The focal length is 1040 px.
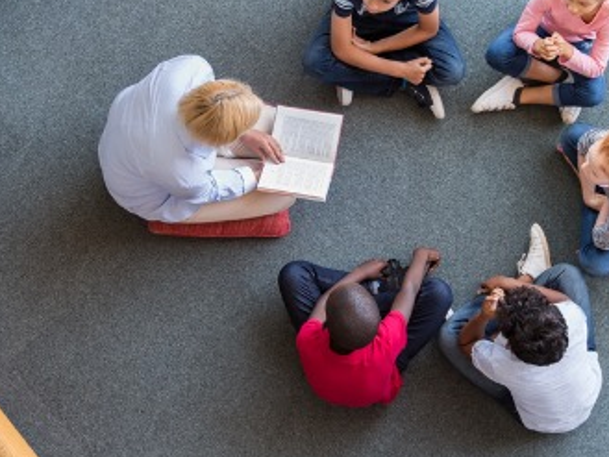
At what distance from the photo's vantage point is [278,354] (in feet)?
11.9

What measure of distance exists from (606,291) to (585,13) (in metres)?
0.97

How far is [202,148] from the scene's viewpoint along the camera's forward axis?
3.13 m

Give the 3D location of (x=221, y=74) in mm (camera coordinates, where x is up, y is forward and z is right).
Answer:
(569, 3812, -309)

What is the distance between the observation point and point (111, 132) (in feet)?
10.9

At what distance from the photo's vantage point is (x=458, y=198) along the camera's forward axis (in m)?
3.73

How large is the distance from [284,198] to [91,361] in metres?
0.86

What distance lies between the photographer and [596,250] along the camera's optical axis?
3578mm

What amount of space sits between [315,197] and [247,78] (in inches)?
25.1

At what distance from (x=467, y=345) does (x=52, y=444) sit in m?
1.42

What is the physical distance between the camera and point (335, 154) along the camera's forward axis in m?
3.68

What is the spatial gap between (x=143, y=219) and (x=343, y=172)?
2.41 feet

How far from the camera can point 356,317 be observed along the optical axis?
9.79 ft

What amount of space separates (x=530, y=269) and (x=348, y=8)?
3.61 ft

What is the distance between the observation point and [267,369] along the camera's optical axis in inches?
142

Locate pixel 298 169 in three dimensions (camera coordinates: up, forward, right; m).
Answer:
(0.20, 3.50, -0.02)

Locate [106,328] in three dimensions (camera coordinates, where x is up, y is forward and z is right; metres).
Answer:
(-0.34, 3.62, -0.68)

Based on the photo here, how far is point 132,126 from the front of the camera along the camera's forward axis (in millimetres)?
3207
